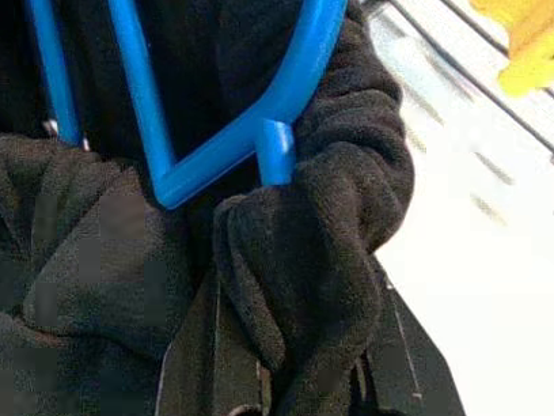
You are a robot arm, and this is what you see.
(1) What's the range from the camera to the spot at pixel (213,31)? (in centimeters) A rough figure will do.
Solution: About 13 cm.
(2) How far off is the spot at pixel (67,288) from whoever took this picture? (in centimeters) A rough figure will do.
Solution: About 11 cm.
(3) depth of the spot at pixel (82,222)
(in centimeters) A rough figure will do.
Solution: About 12 cm.
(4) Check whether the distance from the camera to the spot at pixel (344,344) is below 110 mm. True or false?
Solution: True.
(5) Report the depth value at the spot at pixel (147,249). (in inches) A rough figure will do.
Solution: About 4 in.
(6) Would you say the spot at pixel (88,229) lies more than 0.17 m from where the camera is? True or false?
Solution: False.
